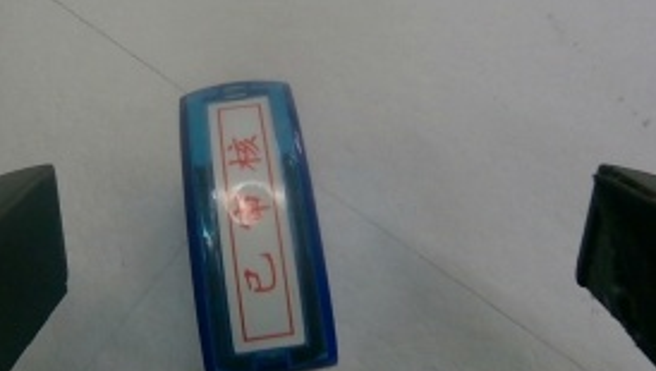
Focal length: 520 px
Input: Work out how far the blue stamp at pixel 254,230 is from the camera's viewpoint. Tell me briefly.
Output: Looks like 7.4 cm.
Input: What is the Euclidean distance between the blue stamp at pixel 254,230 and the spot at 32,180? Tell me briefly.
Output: Around 3.6 cm, point to point.
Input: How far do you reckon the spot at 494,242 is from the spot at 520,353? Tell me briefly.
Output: About 2.6 cm apart.
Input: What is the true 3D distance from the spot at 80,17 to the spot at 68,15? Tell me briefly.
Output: Around 0.4 cm, point to point.
